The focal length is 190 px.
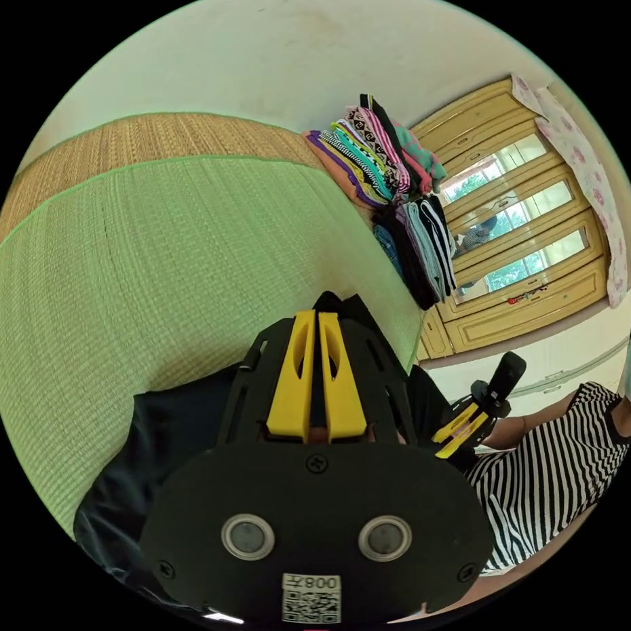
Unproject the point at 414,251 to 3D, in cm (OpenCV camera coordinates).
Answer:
(42.2, -27.8, 73.1)

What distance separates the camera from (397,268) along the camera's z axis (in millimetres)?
808

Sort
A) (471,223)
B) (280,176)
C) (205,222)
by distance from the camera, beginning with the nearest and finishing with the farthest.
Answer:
(205,222) < (280,176) < (471,223)

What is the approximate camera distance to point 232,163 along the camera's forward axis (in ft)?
1.34

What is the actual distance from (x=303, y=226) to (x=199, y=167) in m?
0.32

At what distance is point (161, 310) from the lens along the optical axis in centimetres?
22.7

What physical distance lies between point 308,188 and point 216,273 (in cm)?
50.4

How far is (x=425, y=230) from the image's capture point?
667 mm

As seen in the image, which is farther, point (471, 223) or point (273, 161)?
point (471, 223)

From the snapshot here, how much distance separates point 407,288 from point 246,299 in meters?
0.76

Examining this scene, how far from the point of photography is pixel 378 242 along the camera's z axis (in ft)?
2.65

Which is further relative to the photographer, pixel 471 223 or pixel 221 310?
pixel 471 223

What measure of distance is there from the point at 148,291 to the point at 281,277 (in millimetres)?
252

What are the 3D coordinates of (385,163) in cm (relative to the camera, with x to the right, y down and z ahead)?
(30.2, -67.1, 65.5)

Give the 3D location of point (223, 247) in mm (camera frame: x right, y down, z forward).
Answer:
(-174, -129, 327)

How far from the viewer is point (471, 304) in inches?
57.98

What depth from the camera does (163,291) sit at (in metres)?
0.24

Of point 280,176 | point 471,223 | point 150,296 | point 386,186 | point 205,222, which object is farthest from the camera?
point 471,223

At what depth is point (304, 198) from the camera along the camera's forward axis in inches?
22.02

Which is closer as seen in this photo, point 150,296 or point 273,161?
point 150,296

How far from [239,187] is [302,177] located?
321mm

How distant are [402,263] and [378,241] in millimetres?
142

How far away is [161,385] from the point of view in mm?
198
